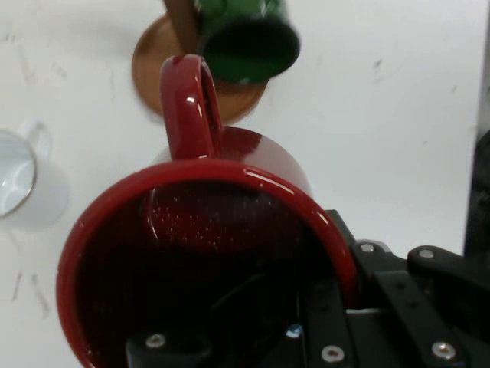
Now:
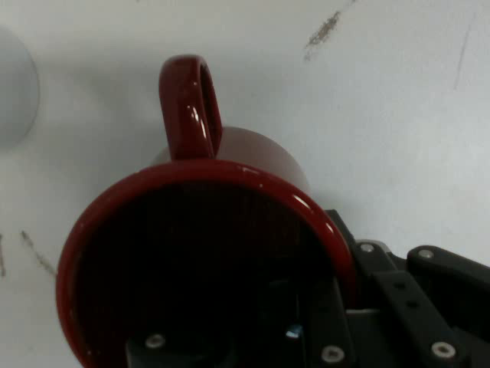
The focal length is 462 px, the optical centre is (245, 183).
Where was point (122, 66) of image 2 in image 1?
hidden
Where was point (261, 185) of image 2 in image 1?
moved
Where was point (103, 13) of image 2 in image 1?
[112, 168]
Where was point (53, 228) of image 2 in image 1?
[51, 275]
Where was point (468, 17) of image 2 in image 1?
hidden
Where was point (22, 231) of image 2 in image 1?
[33, 275]
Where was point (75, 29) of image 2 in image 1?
[96, 173]
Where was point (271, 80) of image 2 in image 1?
hidden
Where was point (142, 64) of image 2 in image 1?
hidden
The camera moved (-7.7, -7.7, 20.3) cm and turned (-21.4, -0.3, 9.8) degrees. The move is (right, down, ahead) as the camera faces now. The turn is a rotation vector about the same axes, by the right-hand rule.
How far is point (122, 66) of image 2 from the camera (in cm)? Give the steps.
Match in image 1: hidden, so can't triangulate
Depth ≈ 24.6 cm
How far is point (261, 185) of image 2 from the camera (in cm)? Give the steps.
Match in image 1: it moved, so can't triangulate
Depth ≈ 13.1 cm
